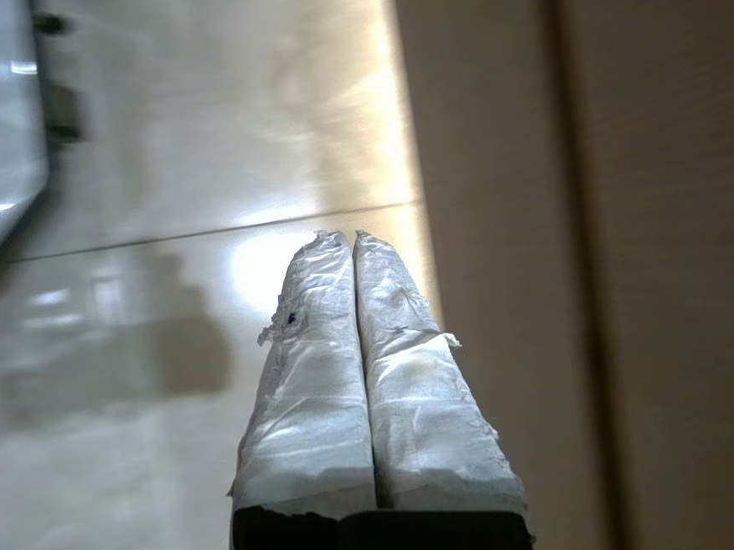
| dist the spot at pixel (93, 282) to the spot at pixel (152, 100) (inches) | 10.5 |
| the spot at pixel (141, 235) depth from viewpoint (inches) | 29.0 |
| 3D dist the spot at pixel (95, 540) to the spot at pixel (184, 45) (inches) | 28.3 |
| distance between the spot at pixel (383, 70) and the spot at pixel (141, 235) (inches) | 16.4 |
| the spot at pixel (236, 68) camera depth (inches) | 29.4 |
